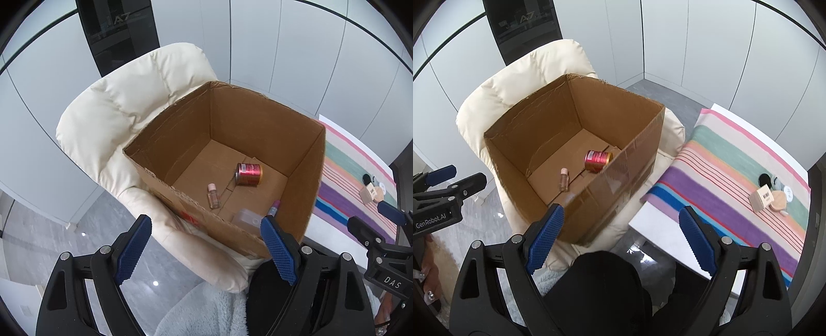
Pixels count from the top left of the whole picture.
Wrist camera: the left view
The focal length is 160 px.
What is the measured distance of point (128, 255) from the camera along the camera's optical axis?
0.071m

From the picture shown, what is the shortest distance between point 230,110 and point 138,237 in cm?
37.6

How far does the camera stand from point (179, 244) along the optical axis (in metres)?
0.257

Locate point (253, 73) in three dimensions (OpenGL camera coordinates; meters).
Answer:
(0.434, 0.914, -1.182)

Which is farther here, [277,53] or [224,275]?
[277,53]

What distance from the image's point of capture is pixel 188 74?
41.5cm

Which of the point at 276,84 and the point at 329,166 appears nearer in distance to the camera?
the point at 329,166

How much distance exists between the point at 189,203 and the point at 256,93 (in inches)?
10.86

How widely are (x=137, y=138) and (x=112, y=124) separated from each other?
135 mm

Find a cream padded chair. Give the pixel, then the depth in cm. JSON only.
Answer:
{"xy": [124, 103], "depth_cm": 33.9}

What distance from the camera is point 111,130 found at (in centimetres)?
31.4

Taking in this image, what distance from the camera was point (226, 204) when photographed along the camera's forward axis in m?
0.405

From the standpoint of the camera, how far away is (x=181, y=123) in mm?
352

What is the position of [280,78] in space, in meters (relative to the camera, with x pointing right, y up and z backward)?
(0.632, 0.804, -1.042)

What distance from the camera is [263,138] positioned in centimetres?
38.9

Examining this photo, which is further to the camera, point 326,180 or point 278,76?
point 278,76

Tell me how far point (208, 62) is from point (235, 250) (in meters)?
0.563

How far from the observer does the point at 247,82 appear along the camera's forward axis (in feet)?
4.274
